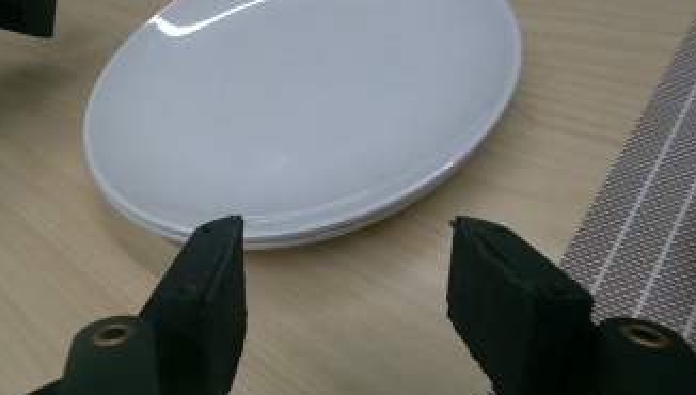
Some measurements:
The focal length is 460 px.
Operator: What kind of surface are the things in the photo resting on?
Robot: They are on a light surface with a wood grain, like a tabletop.
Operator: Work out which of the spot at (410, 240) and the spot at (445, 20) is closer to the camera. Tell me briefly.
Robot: The spot at (410, 240), by the look of it.
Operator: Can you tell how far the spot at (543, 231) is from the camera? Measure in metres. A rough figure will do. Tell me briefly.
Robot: It's roughly 0.17 m from the lens.
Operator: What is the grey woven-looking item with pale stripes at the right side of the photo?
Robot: It looks like a woven placemat or table runner.
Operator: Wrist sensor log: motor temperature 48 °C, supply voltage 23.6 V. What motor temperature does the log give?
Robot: 48 °C
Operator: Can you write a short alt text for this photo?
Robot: Two dark gripper fingers point toward glossy pale plates on a light wood-grain surface, with a striped grey mat at the right.
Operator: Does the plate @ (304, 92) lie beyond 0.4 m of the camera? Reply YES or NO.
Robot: NO
